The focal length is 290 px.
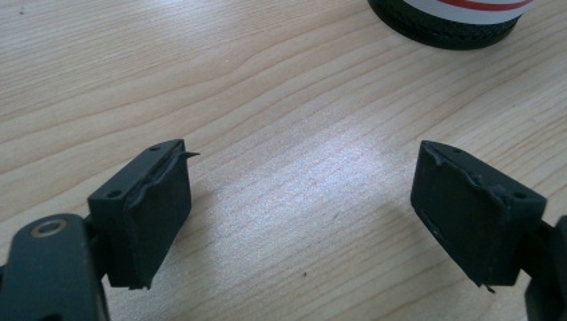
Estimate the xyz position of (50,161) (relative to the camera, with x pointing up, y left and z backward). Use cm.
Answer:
(0.0, 8.9, -11.0)

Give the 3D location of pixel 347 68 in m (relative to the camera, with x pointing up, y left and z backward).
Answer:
(0.044, -0.031, -0.138)

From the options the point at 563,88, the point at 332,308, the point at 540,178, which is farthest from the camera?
the point at 563,88

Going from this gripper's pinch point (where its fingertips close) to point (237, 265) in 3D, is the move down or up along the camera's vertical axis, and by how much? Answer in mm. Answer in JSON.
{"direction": "down", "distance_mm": 28}

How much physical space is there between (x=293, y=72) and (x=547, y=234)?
0.11 metres

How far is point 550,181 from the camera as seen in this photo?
0.376 feet

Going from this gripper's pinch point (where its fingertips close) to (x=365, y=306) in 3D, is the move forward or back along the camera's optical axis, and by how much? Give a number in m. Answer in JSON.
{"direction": "back", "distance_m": 0.021}

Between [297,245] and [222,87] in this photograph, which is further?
[222,87]

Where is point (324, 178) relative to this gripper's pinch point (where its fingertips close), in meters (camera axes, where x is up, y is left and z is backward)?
(0.000, -0.006, 0.001)

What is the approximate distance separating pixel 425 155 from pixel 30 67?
170 mm

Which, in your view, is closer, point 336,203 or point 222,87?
point 336,203

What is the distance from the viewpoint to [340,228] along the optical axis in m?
0.10

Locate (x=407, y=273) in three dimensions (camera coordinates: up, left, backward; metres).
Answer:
(-0.038, -0.042, -0.097)

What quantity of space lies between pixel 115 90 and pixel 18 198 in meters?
0.06

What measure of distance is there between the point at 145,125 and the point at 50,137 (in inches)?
1.46

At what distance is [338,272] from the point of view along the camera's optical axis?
0.10 meters

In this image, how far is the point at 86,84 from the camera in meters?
0.13

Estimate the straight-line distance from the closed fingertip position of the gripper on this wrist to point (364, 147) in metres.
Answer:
0.03

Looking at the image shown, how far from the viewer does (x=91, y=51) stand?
13.8 centimetres

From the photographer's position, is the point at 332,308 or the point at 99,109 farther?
the point at 99,109

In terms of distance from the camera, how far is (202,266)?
0.313 ft

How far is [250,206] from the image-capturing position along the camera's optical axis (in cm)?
10.6

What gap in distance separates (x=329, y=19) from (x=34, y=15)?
0.15 meters

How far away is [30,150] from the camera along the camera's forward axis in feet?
0.37

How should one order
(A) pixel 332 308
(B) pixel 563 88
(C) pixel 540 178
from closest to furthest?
(A) pixel 332 308 → (C) pixel 540 178 → (B) pixel 563 88

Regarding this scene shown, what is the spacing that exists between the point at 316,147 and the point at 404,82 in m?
0.06

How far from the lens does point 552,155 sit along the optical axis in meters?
0.12
